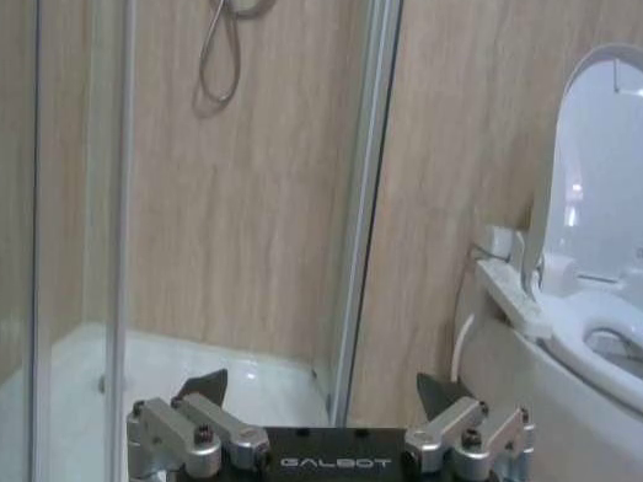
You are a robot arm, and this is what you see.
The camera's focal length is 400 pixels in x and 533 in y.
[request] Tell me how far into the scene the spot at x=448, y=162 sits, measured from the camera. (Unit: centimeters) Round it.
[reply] 129 cm
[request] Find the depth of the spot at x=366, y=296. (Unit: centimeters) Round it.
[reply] 131 cm
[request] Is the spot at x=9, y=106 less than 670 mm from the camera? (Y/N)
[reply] Y
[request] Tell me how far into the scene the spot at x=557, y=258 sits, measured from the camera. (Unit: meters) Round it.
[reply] 1.02 m
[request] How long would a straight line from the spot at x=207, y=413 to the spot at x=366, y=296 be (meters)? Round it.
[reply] 1.18 m
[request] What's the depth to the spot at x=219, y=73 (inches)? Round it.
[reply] 47 in
